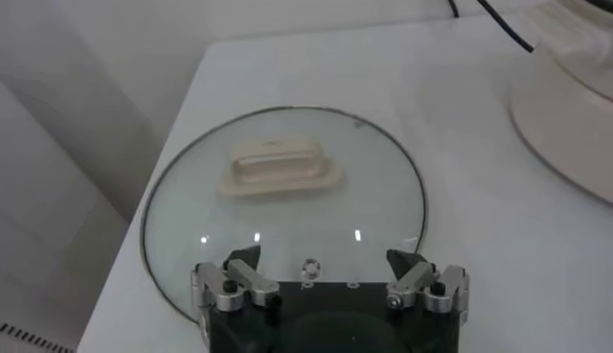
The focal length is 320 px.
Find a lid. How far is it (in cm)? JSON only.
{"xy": [329, 223], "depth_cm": 29.5}
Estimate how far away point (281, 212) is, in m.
0.306
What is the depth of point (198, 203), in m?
0.321
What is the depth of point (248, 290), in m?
0.156
